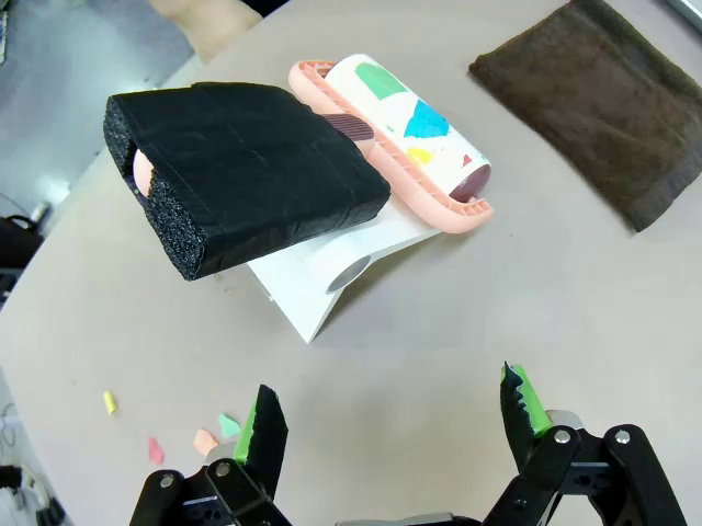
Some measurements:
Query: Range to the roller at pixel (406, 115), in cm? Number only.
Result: 18.0
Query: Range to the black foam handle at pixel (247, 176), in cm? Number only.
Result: 11.5
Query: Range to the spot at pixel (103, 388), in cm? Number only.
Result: 27.1
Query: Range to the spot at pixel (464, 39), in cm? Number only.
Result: 25.0
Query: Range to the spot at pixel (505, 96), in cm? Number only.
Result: 23.4
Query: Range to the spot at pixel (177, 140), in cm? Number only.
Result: 10.9
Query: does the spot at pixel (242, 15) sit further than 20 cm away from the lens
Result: yes
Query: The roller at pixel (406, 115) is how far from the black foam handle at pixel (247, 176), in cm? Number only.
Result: 10.0
